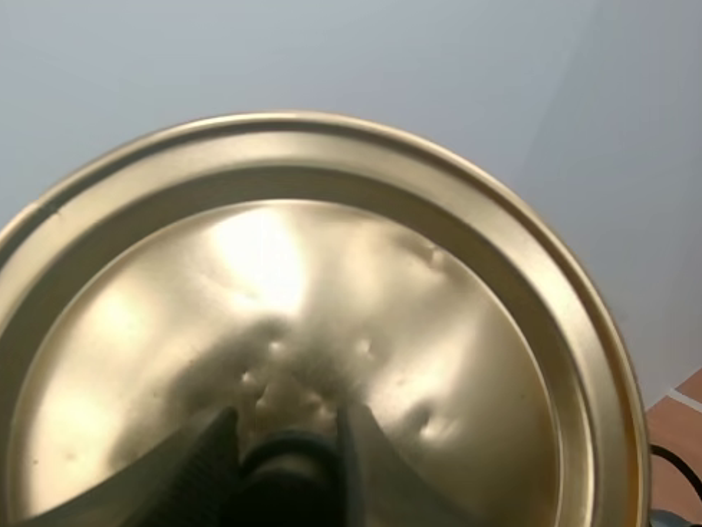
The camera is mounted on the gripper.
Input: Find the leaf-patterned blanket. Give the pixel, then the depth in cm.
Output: I don't see a leaf-patterned blanket.
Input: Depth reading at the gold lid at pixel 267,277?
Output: 14.5cm
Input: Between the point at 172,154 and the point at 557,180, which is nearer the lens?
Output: The point at 172,154
